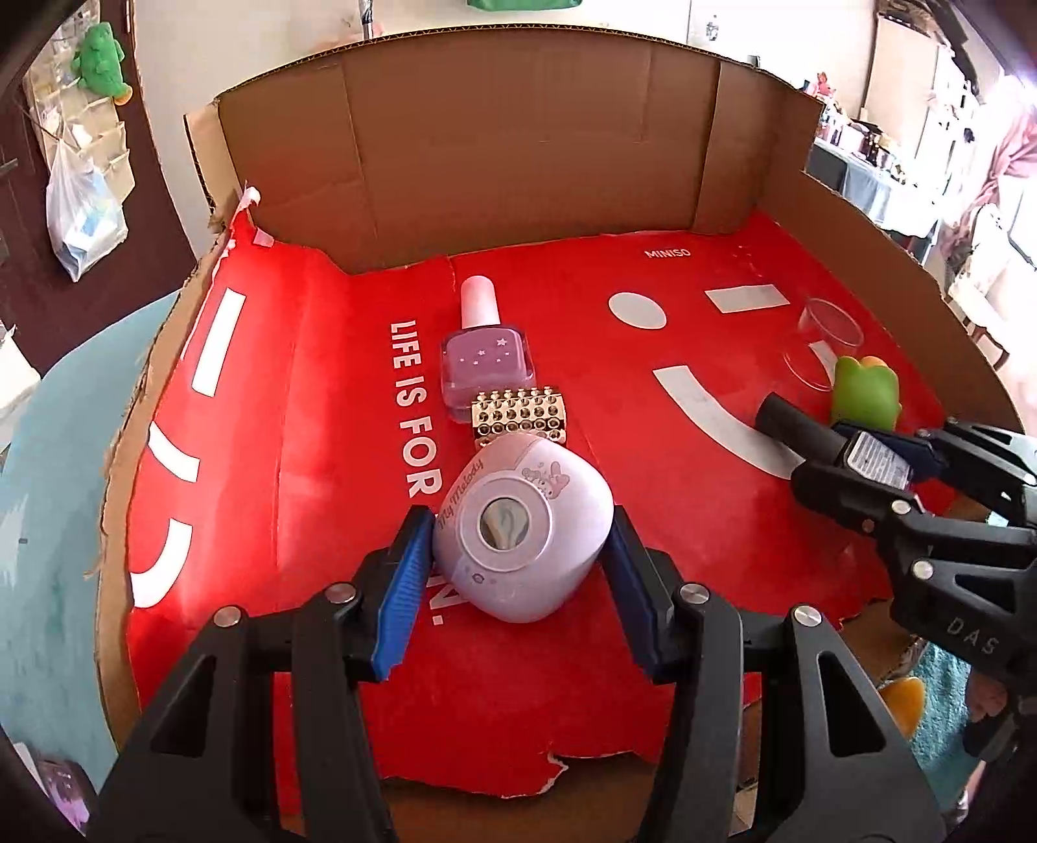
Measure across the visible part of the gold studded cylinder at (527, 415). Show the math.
Physical size ≈ 3.1 cm
Edges: (471, 417), (566, 414)
Apparent size = √((566 − 471)² + (417 − 414)²) = 95 px
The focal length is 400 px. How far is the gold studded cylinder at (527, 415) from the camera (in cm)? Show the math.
Distance from the camera = focal length × physical size / apparent size = 400 × 3.1 / 95 = 13.1 cm
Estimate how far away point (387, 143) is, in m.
0.164
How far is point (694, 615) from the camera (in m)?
0.068
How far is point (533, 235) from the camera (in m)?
0.232
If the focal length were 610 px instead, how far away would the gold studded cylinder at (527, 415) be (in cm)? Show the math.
Distance from the camera = focal length × physical size / apparent size = 610 × 3.1 / 95 = 19.9 cm
